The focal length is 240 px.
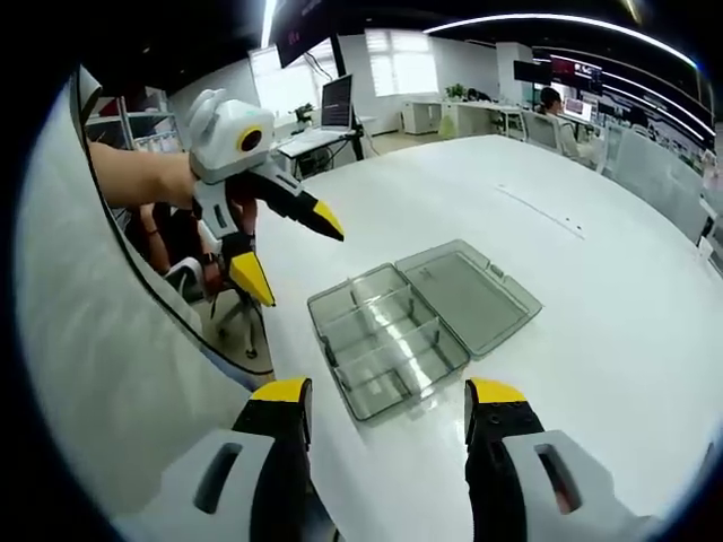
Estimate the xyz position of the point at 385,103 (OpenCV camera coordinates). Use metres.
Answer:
(0.125, -3.416, 3.866)

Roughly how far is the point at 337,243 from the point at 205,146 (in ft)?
1.04

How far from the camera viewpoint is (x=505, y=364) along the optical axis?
0.736 feet

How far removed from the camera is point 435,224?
1.436ft

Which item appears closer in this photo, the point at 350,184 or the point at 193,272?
the point at 350,184

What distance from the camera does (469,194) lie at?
0.51 meters

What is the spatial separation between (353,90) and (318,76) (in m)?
3.77

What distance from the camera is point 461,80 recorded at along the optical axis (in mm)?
3782

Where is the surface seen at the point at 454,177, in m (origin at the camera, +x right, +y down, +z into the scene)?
(0.205, -0.264, 0.592)

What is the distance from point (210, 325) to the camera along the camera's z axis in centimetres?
133.2

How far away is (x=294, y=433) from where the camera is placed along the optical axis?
0.203 feet

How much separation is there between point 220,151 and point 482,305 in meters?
0.32

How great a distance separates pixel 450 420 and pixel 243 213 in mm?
311

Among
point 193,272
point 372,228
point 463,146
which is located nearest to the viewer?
point 372,228

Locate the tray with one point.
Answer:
(384, 343)

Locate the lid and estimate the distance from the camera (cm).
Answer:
[470,294], 28.8 cm

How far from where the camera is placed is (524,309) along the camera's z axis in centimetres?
24.9

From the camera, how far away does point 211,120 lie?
128 mm

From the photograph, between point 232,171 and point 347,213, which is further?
point 347,213
